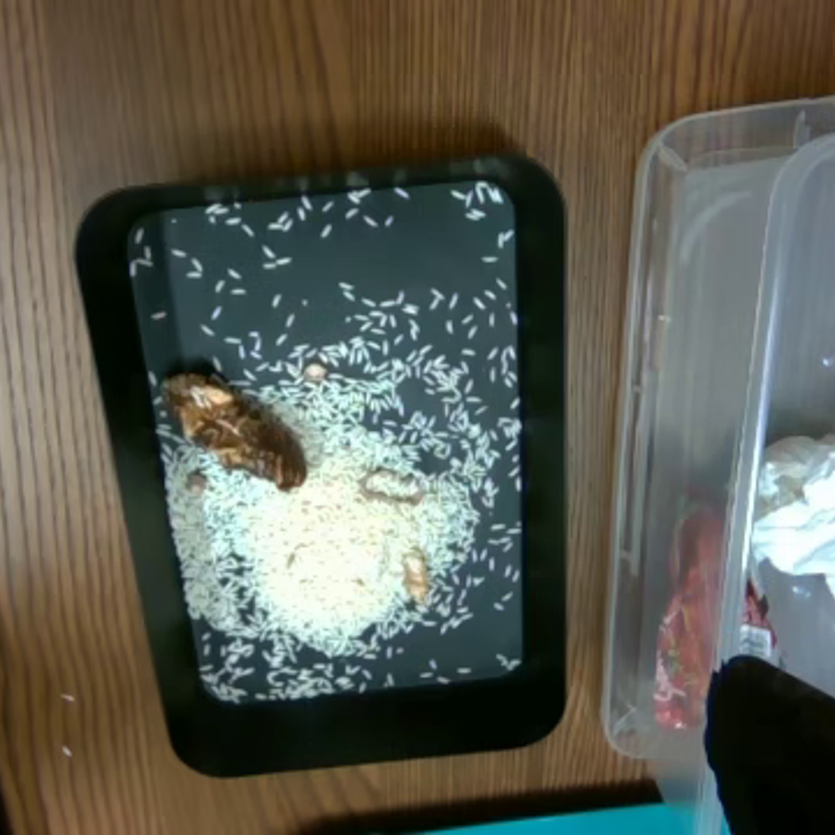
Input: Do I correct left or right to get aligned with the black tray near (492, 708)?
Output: Right.
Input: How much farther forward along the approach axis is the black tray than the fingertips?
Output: Roughly 21.7 cm.
